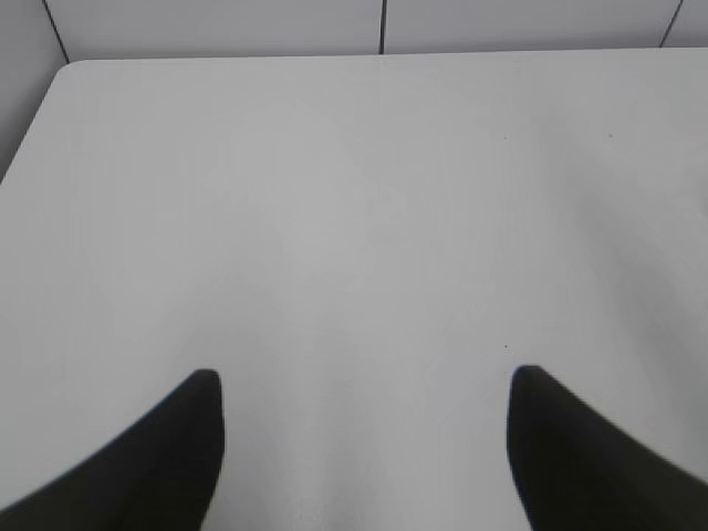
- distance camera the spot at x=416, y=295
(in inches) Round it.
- Close to 15 in.
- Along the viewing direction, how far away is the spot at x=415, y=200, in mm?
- Roughly 456 mm.
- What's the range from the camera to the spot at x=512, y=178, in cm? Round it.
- Approximately 48 cm.
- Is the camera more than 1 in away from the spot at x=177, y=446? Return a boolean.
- true
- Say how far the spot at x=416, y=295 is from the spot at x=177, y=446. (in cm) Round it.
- They're about 31 cm apart.
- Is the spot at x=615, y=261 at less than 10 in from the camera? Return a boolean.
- false
